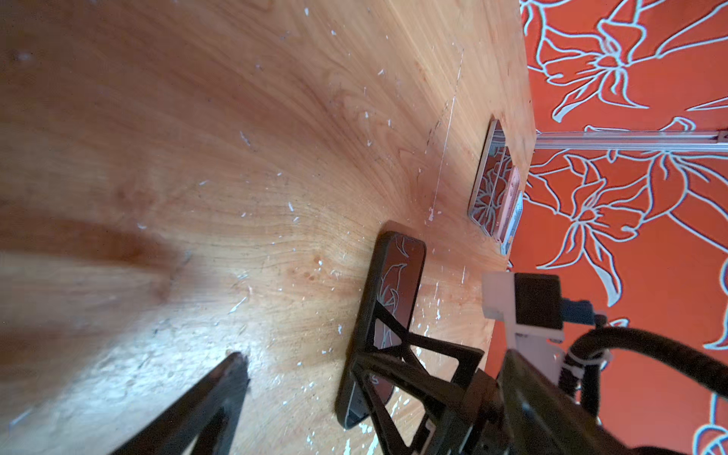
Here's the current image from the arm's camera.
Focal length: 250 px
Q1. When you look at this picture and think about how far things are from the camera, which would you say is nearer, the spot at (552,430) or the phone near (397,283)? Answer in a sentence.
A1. Of the spot at (552,430) and the phone near (397,283), the camera is closer to the spot at (552,430).

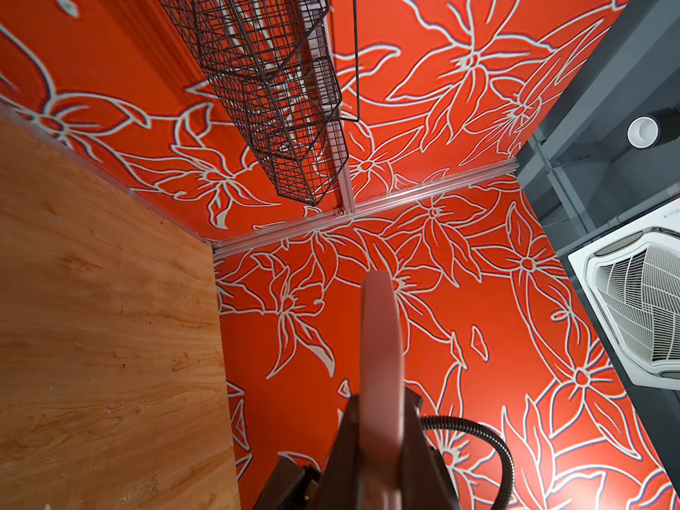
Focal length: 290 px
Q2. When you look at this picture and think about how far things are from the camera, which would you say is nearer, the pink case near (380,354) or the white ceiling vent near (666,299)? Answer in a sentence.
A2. Of the pink case near (380,354) and the white ceiling vent near (666,299), the camera is closer to the pink case.

